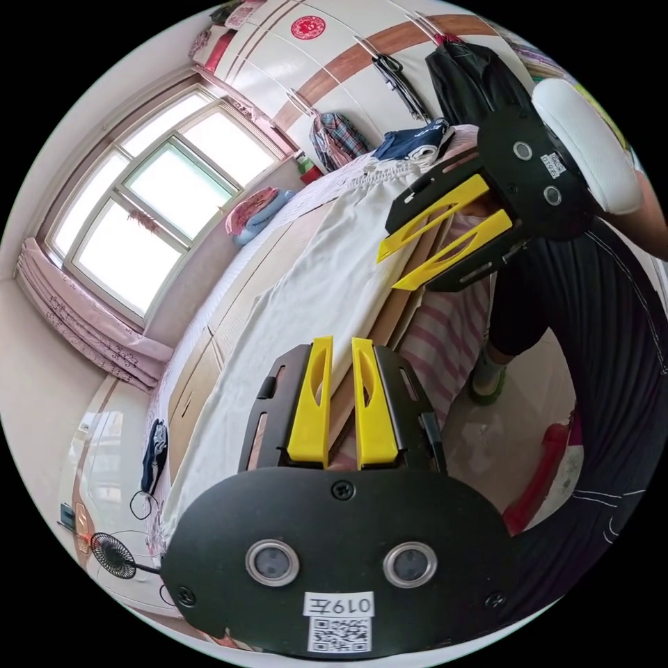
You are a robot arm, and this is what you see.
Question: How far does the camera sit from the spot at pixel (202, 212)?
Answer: ~1.964 metres

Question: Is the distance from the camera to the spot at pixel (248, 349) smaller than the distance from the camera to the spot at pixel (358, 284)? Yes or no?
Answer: no

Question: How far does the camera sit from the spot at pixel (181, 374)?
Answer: ~0.987 metres

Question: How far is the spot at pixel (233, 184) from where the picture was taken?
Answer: ~2.030 metres

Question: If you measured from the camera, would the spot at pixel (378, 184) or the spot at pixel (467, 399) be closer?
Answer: the spot at pixel (378, 184)

